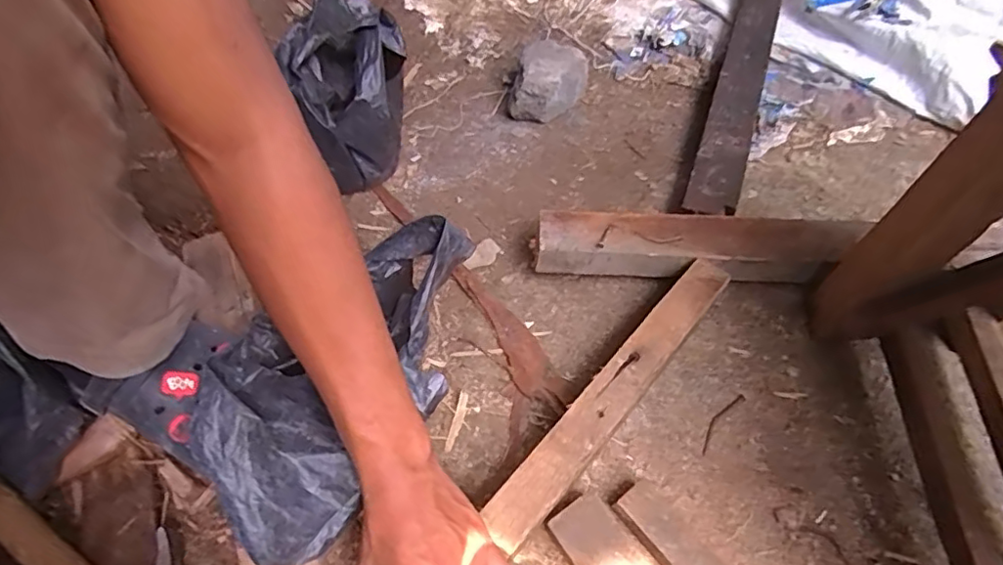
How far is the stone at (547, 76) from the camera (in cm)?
75.0
